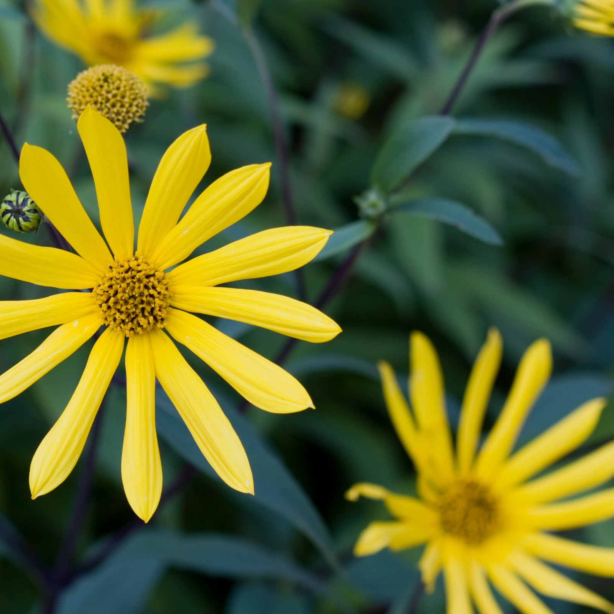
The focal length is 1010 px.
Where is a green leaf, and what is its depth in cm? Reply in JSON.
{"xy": [262, 468], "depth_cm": 18.8}
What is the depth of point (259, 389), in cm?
16.8
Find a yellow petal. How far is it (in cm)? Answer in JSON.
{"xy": [141, 431], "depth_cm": 17.0}
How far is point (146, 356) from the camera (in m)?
0.181
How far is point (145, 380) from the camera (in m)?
0.176
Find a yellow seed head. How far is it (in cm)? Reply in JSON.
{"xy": [109, 94], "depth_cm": 17.6}
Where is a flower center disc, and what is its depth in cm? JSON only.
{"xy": [133, 297], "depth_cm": 18.1}
